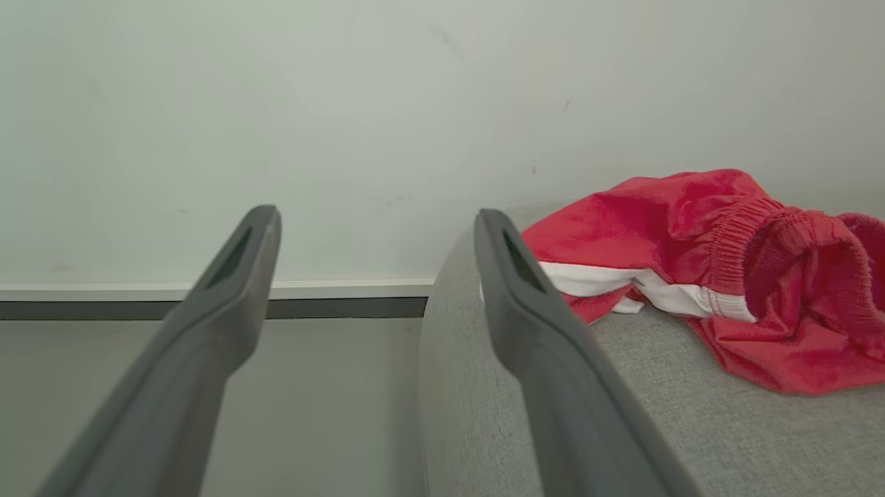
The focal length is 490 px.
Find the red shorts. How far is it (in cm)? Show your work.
Pixel: (709, 263)
Edge pixels: (716, 359), (771, 199)
Apparent span = √((771 − 716)² + (359 − 199)²) = 169 px
True span ≈ 8.6 cm
Depth = focal length × true span / apparent span = 490 × 8.6 / 169 = 24.9 cm
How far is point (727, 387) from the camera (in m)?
0.24
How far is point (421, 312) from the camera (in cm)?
77.2
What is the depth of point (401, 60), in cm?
59.0
